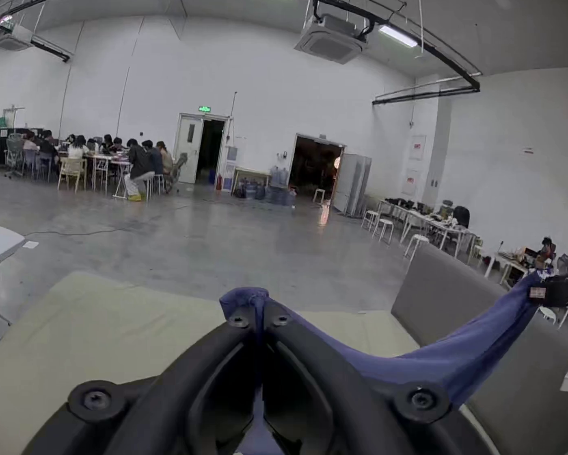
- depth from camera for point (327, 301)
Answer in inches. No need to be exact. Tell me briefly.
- Point (327, 301) appears at a camera distance of 91 in.
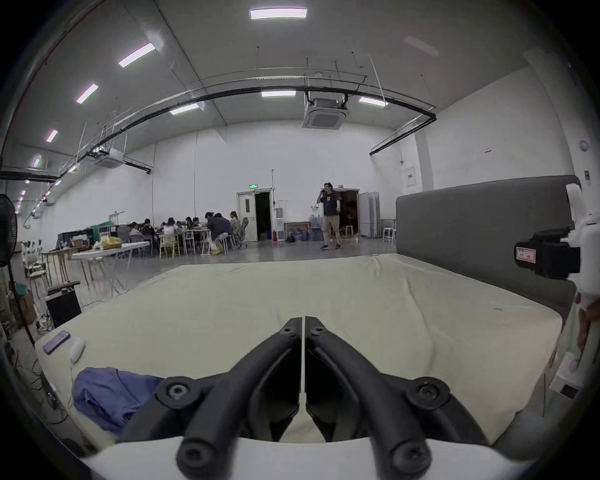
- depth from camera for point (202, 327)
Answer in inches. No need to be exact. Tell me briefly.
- Point (202, 327) appears at a camera distance of 20 in.
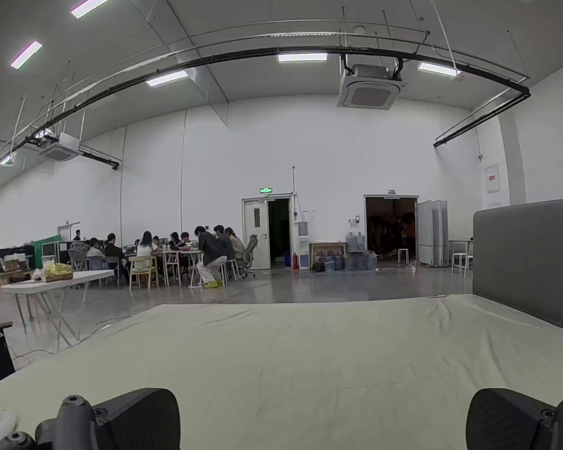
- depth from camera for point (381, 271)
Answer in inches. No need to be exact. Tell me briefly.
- Point (381, 271) appears at a camera distance of 232 in.
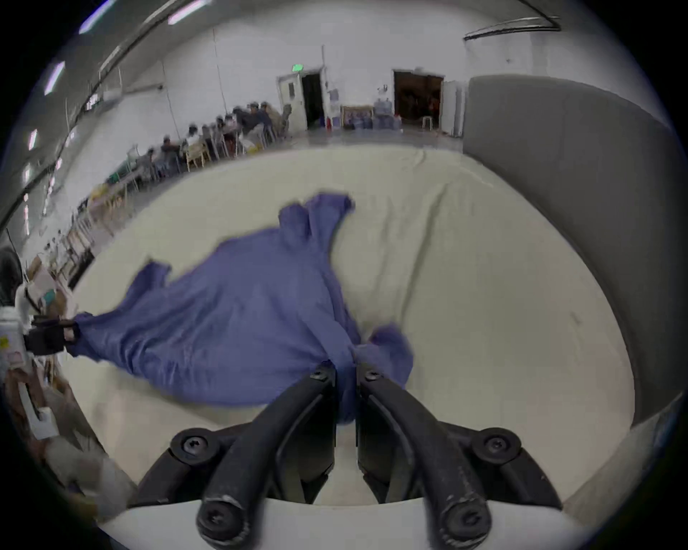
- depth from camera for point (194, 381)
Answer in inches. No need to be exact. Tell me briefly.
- Point (194, 381) appears at a camera distance of 7 in.
